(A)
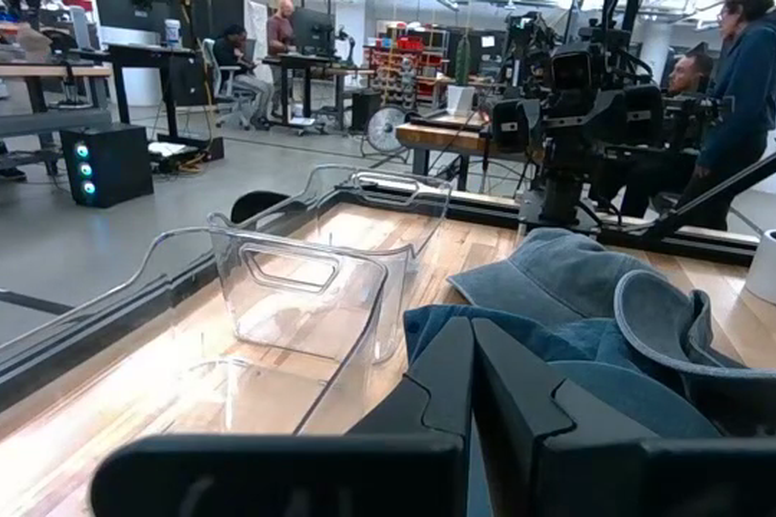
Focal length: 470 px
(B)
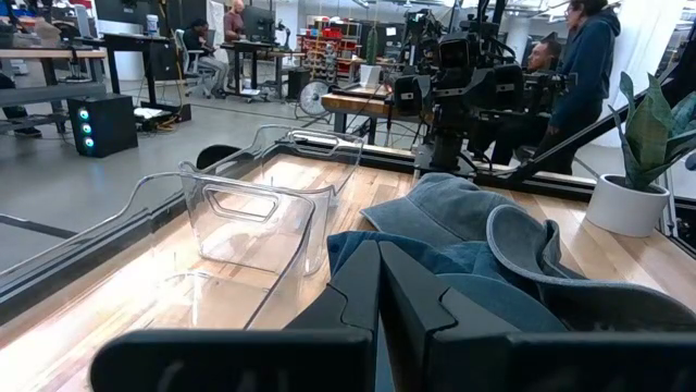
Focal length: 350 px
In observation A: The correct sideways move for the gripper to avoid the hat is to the left.
